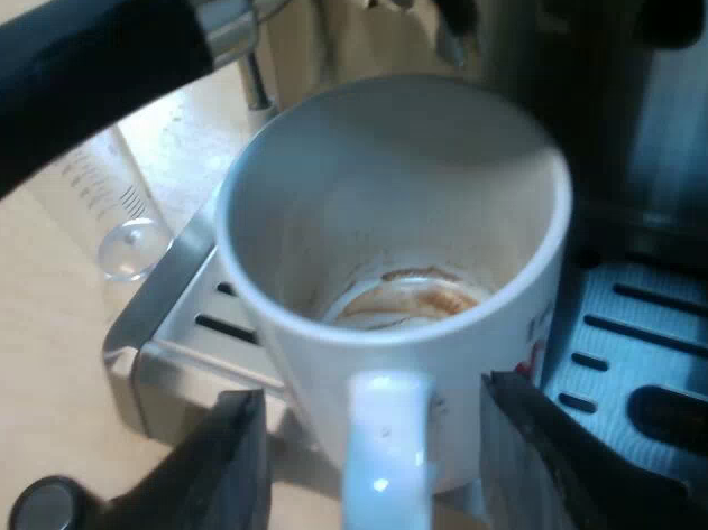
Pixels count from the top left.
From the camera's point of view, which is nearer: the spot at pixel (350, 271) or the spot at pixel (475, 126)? the spot at pixel (475, 126)
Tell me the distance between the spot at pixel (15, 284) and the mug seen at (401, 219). 24.0 centimetres
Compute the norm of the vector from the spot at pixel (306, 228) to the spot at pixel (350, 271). 3.2 centimetres
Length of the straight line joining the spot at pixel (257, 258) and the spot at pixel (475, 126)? 6.6 centimetres
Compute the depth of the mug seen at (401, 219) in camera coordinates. 21.7 centimetres
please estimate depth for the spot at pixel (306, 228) 20.5 centimetres
